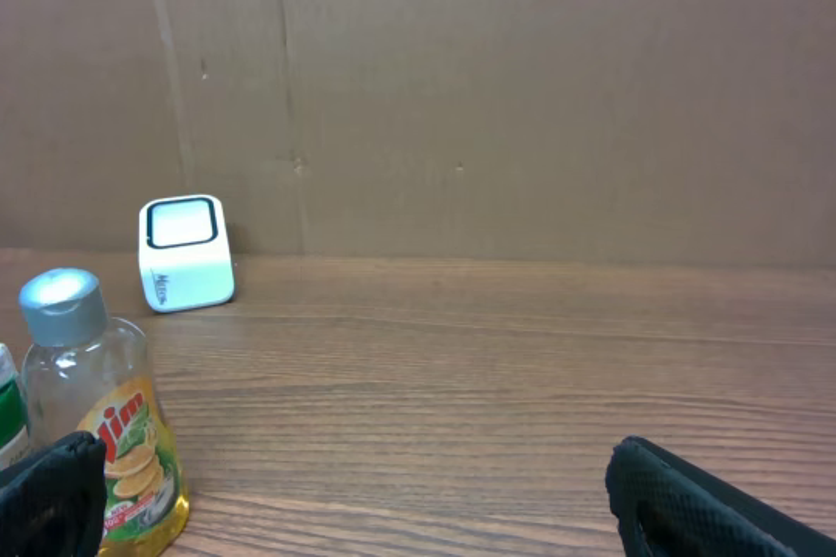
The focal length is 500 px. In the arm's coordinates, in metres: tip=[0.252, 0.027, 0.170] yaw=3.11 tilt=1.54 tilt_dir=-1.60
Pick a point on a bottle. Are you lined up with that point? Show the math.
Bottle: at (87, 381)
Where the gripper would land, going straight down: below the image
Error right in the image ~ -0.130 m
Error up in the image ~ 0.112 m
Image right, in the arm's axes = (cos(yaw), sin(yaw)) = (cos(3.11), sin(3.11)) = (-1.000, 0.032)
Image up, in the arm's axes = (-sin(yaw), cos(yaw)) = (-0.032, -1.000)
Move = error right * image right + error up * image up = -0.130 * (-1.000, 0.032) + 0.112 * (-0.032, -1.000) = (0.126, -0.116) m
Goal = tip + move = (0.252, 0.027) + (0.126, -0.116) = (0.378, -0.089) m
Distance to move = sqrt(0.126**2 + (-0.116)**2) = 0.171 m
Lined up (within 0.02 m)? 0.171 >= 0.02, so no
